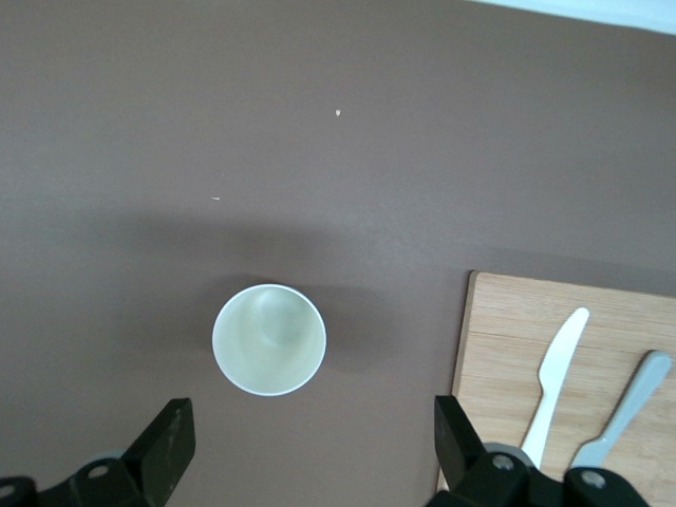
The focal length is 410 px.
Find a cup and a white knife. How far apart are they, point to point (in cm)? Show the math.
Cup: pixel (269, 339), depth ≈ 35.4 cm
White knife: pixel (554, 376), depth ≈ 35.0 cm
Difference in the image plane ≈ 24.8 cm
Depth difference = 35.4 - 35.0 = 0.4 cm
Straight-line distance = √(difference in the image plane² + depth difference²) = √(24.8² + 0.4²) = 24.8 cm
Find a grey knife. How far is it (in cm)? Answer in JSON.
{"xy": [626, 407], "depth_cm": 35.3}
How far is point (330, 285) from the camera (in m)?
0.356
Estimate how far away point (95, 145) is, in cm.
34.1
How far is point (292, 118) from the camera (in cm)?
34.9
